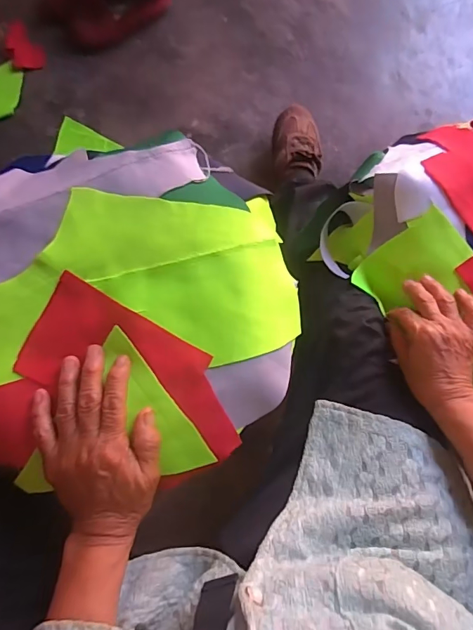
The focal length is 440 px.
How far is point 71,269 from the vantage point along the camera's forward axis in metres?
0.404

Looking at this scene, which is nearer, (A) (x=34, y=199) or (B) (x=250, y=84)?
(A) (x=34, y=199)

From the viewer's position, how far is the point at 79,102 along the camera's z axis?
0.922 m

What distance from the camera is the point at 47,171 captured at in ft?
1.423

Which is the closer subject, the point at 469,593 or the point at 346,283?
the point at 469,593

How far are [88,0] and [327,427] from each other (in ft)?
3.087

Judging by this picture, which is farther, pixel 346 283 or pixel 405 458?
pixel 346 283

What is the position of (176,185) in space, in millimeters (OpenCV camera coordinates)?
(-56, -121, 416)

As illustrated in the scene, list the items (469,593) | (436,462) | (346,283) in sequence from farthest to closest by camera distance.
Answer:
(346,283) → (436,462) → (469,593)

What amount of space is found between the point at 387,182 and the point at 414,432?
0.298 meters

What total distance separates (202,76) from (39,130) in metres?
0.350

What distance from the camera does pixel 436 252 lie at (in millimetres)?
509

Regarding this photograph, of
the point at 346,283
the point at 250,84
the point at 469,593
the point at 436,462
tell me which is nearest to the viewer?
the point at 469,593

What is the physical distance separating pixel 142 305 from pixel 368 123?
0.738 meters

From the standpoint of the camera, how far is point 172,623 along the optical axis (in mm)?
370

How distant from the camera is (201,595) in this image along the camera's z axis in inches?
14.52

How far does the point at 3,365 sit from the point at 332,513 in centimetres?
32.6

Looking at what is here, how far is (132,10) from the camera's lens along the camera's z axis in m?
0.895

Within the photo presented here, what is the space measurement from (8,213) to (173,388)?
0.716ft

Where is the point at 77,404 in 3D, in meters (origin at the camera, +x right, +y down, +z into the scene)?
(-0.135, 0.077, 0.381)

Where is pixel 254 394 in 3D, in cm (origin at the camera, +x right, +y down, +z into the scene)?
(1.7, 7.3, 40.5)

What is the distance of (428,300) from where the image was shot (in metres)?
0.472

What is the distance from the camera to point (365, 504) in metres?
0.410
